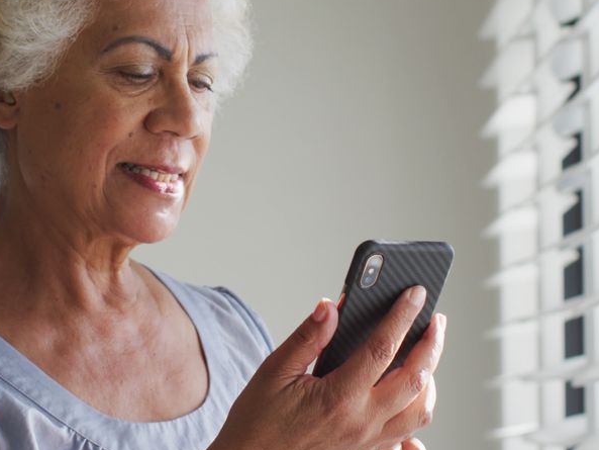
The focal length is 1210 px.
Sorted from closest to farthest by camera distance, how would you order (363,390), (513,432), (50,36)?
(363,390) < (50,36) < (513,432)

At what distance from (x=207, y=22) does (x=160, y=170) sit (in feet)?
0.58

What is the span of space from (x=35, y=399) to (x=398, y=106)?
1.42 m

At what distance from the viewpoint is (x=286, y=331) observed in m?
2.44

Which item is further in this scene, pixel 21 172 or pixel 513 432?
pixel 513 432

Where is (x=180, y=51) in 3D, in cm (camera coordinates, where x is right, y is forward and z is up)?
(-13, 128, 18)

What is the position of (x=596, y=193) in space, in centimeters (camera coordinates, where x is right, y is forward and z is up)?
(43, 179, 5)

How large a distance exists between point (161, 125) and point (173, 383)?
0.97 feet

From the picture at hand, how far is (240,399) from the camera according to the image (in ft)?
3.56

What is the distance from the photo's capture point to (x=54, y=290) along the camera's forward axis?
130 cm

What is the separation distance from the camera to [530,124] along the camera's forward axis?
224 cm

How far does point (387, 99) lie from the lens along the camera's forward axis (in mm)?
2470

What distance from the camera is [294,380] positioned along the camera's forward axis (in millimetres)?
1062

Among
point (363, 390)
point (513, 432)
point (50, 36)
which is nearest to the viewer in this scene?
point (363, 390)

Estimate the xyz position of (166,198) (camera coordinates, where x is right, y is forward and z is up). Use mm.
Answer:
(-140, 1266, 28)

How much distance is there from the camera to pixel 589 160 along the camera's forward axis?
67.8 inches

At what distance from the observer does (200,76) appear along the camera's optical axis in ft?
4.29

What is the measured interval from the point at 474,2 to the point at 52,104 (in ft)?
4.57

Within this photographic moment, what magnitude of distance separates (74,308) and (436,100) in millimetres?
1320

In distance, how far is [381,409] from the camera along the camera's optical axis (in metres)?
1.07

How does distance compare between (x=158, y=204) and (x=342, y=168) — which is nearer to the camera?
(x=158, y=204)

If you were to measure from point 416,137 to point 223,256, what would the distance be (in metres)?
0.46
